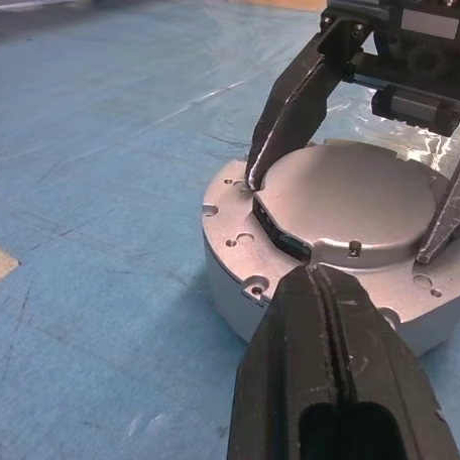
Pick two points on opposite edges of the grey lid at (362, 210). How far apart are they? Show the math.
True size ≈ 5.4 cm
Edges: (268, 170), (423, 236)
Size in the image = sqrt((423 - 268)^2 + (236 - 170)^2) = 168 px
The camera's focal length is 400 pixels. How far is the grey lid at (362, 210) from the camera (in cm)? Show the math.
Depth = focal length * true size / size in the image = 400 * 5.4 / 168 = 12.9 cm
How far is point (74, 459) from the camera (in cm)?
10.7
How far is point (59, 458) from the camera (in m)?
0.11
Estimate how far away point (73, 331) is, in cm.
13.8
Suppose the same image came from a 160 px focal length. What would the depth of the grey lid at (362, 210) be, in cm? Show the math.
Depth = focal length * true size / size in the image = 160 * 5.4 / 168 = 5.1 cm
